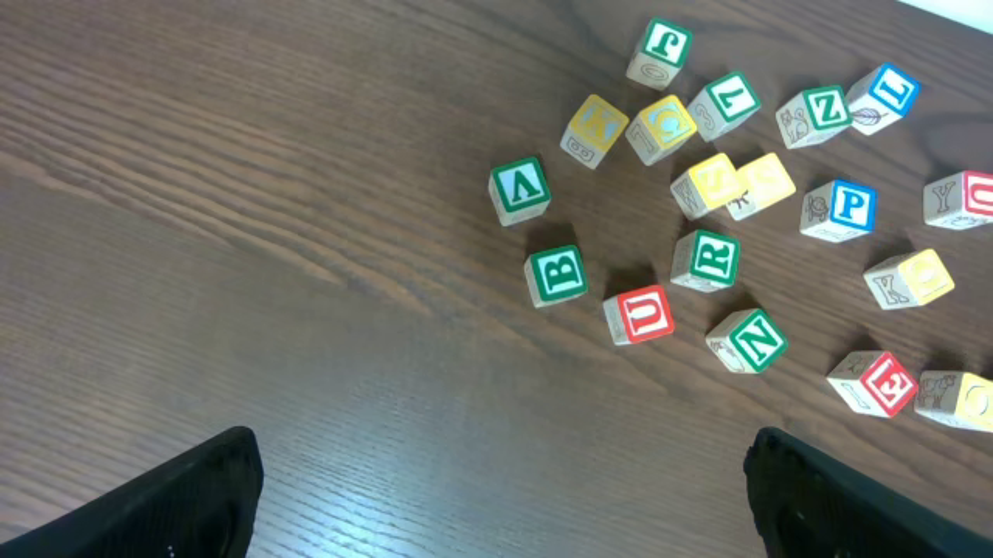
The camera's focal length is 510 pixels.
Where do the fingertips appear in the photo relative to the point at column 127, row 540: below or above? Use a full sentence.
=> In the photo, the fingertips are above the point at column 127, row 540.
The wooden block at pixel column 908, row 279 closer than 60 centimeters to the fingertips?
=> yes
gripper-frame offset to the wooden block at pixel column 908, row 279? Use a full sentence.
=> Shift 26.2 centimeters to the right, 6.9 centimeters down and 21.8 centimeters forward.
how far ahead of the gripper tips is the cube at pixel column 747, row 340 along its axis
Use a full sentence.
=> The forward distance from the fingertips along the tool axis to the cube at pixel column 747, row 340 is 18.7 centimeters.
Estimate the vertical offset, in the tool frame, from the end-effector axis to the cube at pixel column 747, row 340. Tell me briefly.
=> It's 9.5 centimeters down in the gripper's frame.
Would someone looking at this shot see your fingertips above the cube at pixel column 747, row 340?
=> No.
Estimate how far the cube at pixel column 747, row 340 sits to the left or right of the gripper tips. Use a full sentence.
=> The sideways correction needed to align the end effector with the cube at pixel column 747, row 340 is 15.0 centimeters to the right.
